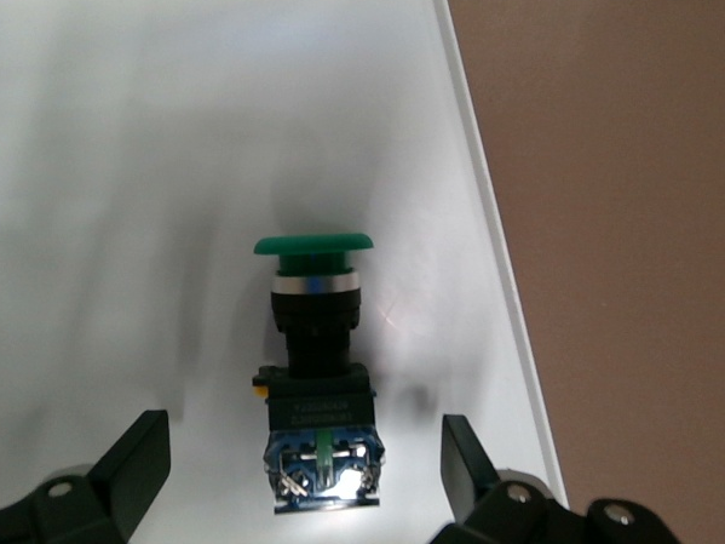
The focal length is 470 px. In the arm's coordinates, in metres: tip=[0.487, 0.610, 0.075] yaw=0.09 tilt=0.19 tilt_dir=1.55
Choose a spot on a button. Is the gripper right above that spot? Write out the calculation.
Button: at (315, 370)
Spot straight below the gripper: (309, 425)
Offset right in the picture ≈ 0.002 m
Offset up in the picture ≈ 0.021 m
Picture right, in the arm's axes = (cos(yaw), sin(yaw)) = (cos(0.09), sin(0.09)) = (0.996, 0.090)
Picture up, in the arm's axes = (-sin(yaw), cos(yaw)) = (-0.090, 0.996)
Move = offset right × picture right + offset up × picture up = 0.002 × (0.996, 0.090) + 0.021 × (-0.090, 0.996) = (0.000, 0.021) m
Target = tip + move = (0.487, 0.610) + (0.000, 0.021) = (0.487, 0.631) m
Length of the move = √(0.000² + 0.021²) = 0.021 m
Lined up (within 0.02 m)? 0.021 ≥ 0.02, so no
